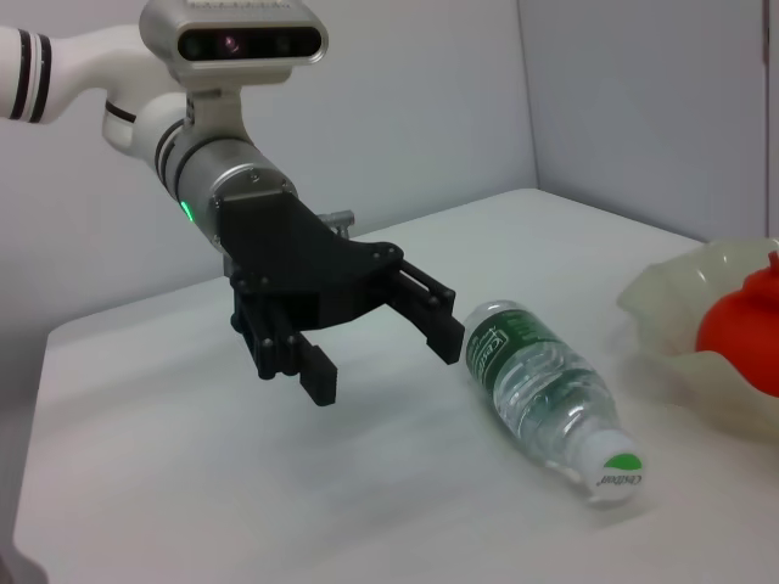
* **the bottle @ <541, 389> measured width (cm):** 6.0
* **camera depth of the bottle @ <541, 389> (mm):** 410
